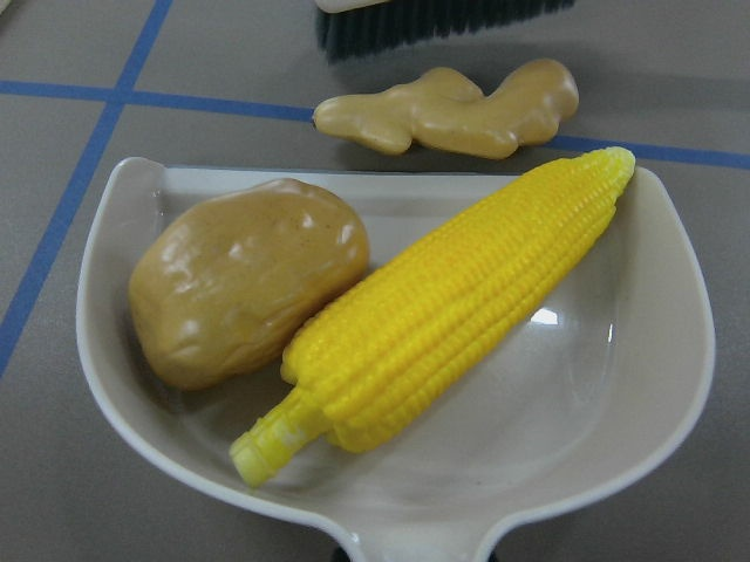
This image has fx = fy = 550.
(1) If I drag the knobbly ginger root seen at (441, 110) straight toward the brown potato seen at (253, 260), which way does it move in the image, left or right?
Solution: left
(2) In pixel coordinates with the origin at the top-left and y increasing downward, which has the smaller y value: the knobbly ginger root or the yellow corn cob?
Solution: the knobbly ginger root
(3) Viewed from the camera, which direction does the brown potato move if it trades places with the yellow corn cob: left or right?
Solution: right
